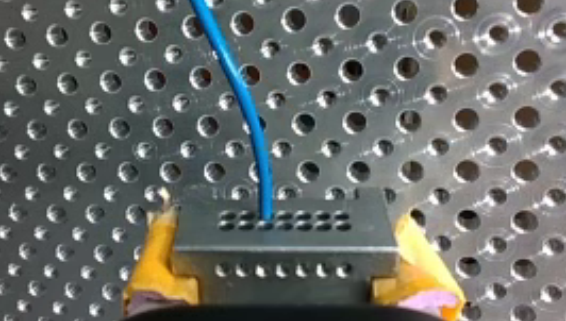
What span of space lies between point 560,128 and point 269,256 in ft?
0.478

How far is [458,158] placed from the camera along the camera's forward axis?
0.784ft

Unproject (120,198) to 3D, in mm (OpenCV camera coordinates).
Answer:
(-72, 17, 282)

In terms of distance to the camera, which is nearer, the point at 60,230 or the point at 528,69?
the point at 528,69

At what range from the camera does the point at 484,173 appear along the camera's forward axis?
23.9cm

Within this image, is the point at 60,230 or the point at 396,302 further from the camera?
the point at 60,230

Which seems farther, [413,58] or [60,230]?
[60,230]

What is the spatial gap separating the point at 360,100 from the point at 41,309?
0.629ft

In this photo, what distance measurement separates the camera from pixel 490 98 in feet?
0.751

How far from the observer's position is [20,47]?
26.8 centimetres

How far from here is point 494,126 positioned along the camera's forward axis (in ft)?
0.760

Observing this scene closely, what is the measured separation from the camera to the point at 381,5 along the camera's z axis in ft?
0.741

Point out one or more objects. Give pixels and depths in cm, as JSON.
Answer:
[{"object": "connector", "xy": [281, 241], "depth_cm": 12.6}]

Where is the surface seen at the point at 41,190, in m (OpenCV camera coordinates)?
(-0.110, 0.014, 0.291)

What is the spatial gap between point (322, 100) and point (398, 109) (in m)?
0.029

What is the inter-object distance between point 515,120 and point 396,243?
0.416 feet

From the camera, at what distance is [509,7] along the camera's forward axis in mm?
216

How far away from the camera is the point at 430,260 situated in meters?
0.130
